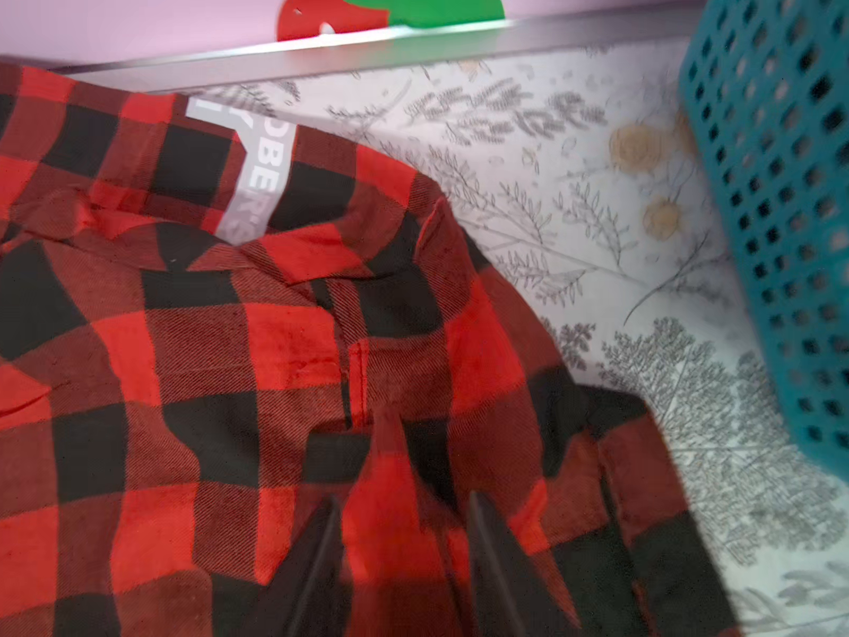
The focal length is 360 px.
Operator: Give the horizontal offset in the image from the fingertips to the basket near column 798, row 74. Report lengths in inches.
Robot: Something like 5.3 in to the right.
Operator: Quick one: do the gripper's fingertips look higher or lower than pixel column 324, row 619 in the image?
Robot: The gripper's fingertips are higher in the image.
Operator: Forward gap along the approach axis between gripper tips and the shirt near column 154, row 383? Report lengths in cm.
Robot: 7.0 cm or so.
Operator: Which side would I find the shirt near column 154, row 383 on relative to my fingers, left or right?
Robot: Looks like left.
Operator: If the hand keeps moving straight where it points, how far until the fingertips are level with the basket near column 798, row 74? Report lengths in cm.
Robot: Something like 7.7 cm.
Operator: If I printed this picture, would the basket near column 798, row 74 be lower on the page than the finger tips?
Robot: No.
